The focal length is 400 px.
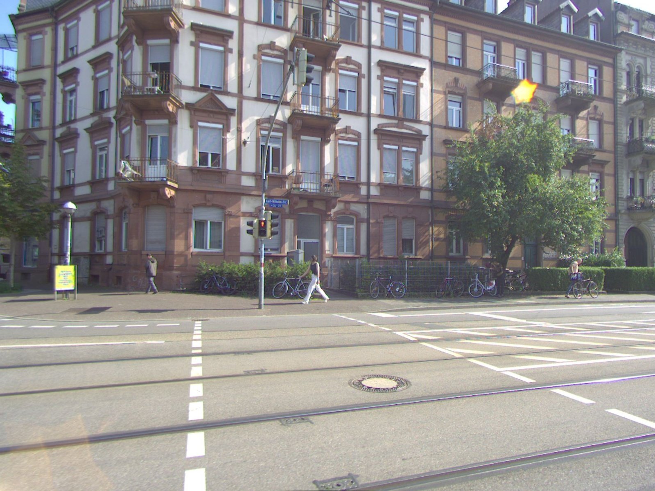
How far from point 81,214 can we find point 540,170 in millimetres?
23889

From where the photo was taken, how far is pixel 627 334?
8.13 meters

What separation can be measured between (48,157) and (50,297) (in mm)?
13479

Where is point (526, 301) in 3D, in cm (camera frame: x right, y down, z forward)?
(741, 202, 1495)

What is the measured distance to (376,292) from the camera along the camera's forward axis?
16.6 metres

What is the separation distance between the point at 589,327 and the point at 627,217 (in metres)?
24.4

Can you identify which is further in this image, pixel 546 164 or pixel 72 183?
pixel 72 183

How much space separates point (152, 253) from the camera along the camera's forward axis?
18236mm

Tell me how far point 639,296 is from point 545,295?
499cm

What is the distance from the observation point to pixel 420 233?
2246 centimetres

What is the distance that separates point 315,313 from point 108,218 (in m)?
14.9

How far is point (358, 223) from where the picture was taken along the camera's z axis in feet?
70.3

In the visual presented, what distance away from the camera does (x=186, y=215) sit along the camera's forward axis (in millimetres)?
18387

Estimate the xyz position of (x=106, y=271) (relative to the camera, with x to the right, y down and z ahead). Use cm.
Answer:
(-1114, 125, 2040)

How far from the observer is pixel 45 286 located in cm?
1841

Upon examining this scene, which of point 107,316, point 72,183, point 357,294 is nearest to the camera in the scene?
point 107,316

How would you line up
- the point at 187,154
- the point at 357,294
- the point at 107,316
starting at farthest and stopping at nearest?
the point at 187,154 > the point at 357,294 > the point at 107,316

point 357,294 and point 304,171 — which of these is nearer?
point 357,294

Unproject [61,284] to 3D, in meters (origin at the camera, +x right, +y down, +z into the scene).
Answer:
(-9.94, 1.41, 15.16)

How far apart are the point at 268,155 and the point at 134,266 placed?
26.4 ft

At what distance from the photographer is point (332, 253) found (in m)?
20.9

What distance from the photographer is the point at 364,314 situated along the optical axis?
10852mm

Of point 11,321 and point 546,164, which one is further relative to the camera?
point 546,164
